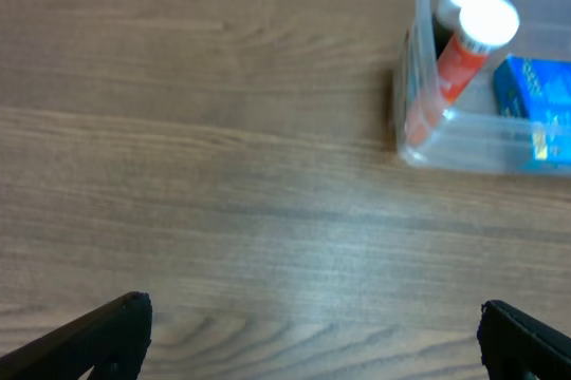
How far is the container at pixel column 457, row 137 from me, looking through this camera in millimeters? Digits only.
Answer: 254
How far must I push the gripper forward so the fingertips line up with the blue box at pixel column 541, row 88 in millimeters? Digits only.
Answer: 262
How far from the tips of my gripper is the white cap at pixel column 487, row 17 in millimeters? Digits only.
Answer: 201
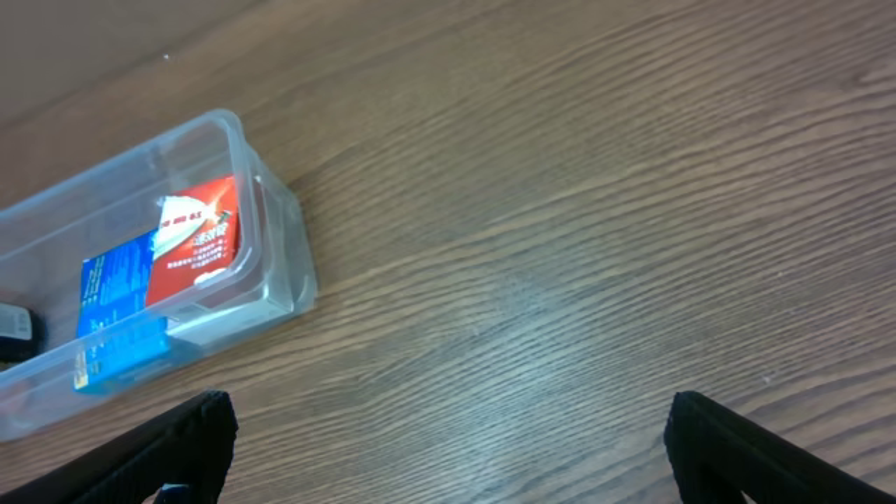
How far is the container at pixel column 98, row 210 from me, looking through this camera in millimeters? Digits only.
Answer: 347
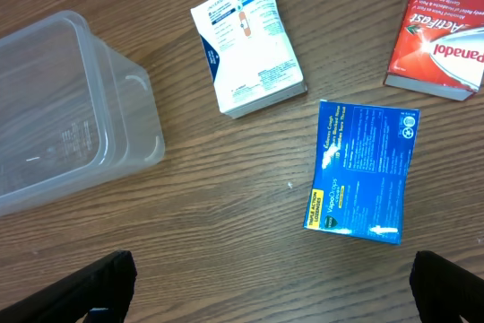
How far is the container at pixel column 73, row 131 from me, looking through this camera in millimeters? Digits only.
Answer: 342
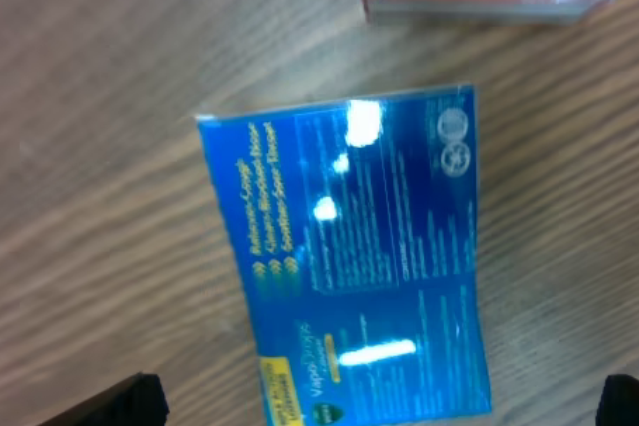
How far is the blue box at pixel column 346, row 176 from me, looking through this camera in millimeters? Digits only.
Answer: 134
